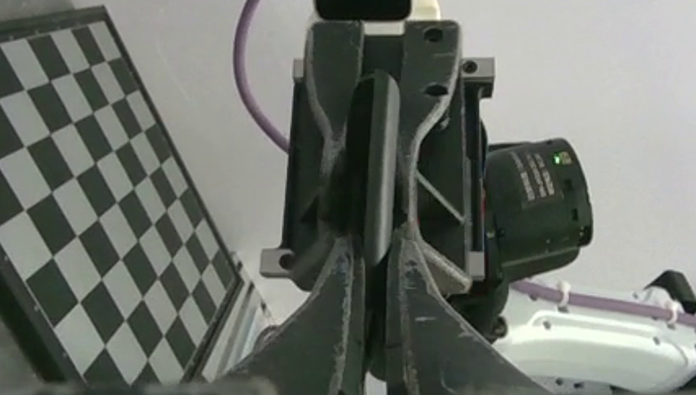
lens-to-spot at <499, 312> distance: 383 millimeters
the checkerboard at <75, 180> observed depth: 534 millimeters
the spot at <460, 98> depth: 255 millimeters
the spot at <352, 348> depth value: 90 millimeters
